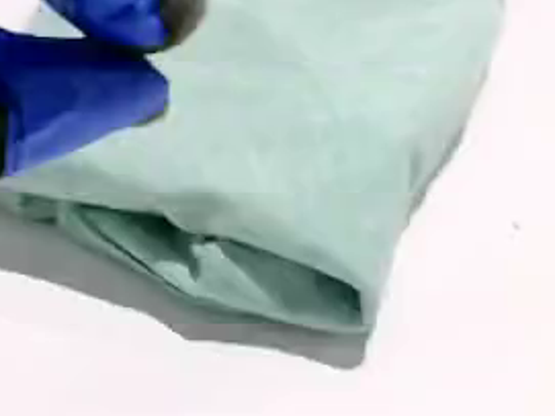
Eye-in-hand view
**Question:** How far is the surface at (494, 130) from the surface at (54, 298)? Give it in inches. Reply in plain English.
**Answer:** The direct distance between the surface at (494, 130) and the surface at (54, 298) works out to 5.1 in.

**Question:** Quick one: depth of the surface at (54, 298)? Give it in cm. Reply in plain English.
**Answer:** The surface at (54, 298) lies at roughly 19.2 cm from the camera.

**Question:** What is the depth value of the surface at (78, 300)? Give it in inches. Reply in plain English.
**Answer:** Relative to the camera, the surface at (78, 300) sits at a depth of 7.5 in.

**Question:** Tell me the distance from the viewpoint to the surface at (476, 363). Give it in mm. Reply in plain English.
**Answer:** The range from the camera to the surface at (476, 363) is 182 mm.

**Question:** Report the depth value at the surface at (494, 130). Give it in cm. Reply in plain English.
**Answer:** The camera is separated from the surface at (494, 130) by 24.8 cm.

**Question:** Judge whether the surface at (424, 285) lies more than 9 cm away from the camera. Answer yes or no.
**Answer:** yes

